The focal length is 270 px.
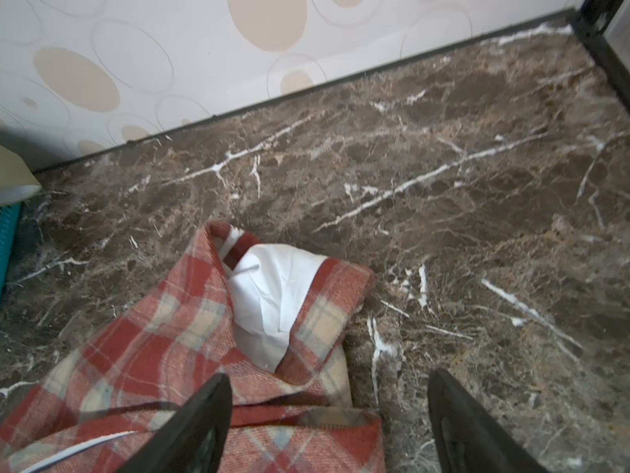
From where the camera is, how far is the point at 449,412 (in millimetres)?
77

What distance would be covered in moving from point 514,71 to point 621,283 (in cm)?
25.2

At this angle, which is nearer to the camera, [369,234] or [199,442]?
[199,442]

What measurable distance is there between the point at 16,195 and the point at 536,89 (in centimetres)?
75.8

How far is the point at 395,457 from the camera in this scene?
8.60 inches

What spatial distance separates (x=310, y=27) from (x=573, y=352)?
0.461 metres

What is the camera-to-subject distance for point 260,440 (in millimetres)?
213

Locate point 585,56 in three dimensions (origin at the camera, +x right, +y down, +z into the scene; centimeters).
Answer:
(31.6, -19.6, 28.7)

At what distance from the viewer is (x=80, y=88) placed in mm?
460

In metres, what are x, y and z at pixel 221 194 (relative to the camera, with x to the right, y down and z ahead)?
(-0.134, -0.058, 0.392)

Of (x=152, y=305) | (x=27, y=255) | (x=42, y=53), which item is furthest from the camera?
(x=27, y=255)

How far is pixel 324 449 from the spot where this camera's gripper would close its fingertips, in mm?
136

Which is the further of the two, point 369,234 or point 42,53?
point 42,53

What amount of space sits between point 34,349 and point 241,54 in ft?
1.627

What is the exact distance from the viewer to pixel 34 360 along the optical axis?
388 mm

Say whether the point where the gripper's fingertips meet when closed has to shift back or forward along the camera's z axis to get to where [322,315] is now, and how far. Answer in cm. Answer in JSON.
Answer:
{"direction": "forward", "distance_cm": 14.9}

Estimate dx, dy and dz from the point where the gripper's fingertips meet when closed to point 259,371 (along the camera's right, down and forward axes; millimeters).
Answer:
(-48, 49, 116)

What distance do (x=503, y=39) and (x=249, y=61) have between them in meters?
0.362

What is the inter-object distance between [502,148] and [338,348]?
0.268 m

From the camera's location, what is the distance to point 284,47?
0.401 meters

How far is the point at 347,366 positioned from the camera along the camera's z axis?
258mm

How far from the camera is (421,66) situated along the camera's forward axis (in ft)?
1.185

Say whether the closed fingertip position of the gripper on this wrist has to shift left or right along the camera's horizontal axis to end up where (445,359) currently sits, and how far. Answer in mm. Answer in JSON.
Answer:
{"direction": "right", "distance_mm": 113}

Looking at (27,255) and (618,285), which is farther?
(27,255)

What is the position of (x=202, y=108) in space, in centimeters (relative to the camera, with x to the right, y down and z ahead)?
(-20.2, -21.6, 49.0)

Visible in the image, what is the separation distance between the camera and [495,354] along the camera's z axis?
0.718 ft

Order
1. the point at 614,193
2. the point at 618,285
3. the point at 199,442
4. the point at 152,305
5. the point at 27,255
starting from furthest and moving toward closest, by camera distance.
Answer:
the point at 27,255 → the point at 152,305 → the point at 614,193 → the point at 618,285 → the point at 199,442
